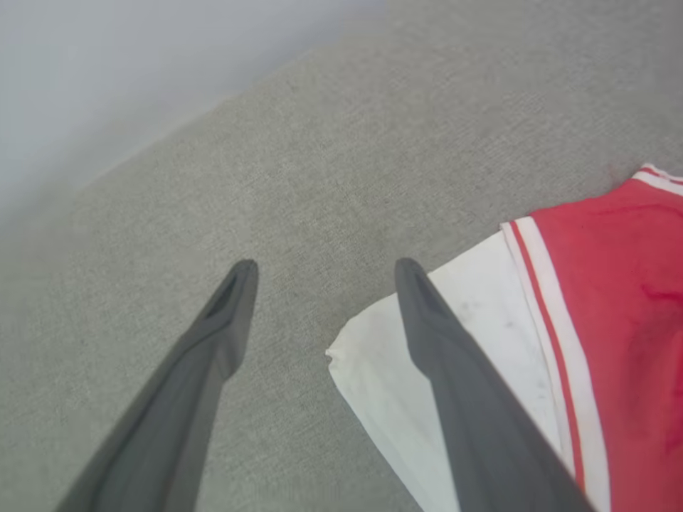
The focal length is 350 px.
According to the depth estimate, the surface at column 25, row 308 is 24.5 cm from the camera.
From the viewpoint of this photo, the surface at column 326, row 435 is 19.2 cm away.
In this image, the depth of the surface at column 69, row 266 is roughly 25.2 cm.
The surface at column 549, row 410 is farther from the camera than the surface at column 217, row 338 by 10.6 cm.
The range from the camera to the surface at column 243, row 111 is 28.2 cm.
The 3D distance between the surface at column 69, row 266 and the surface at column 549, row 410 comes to 32.9 cm.
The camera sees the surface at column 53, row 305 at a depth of 24.2 cm.
